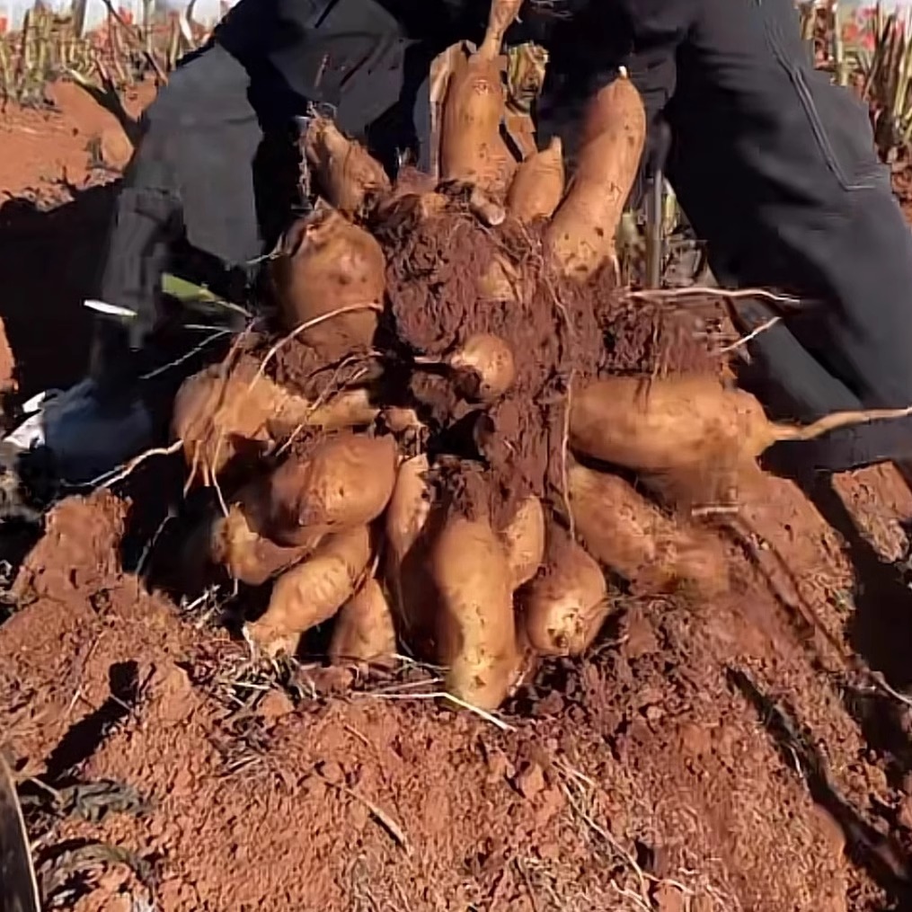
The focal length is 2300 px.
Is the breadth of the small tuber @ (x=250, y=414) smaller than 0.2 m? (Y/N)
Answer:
Y
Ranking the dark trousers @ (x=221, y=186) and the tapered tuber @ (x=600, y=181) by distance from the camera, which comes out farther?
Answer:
the dark trousers
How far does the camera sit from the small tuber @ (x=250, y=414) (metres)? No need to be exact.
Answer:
1.8 m
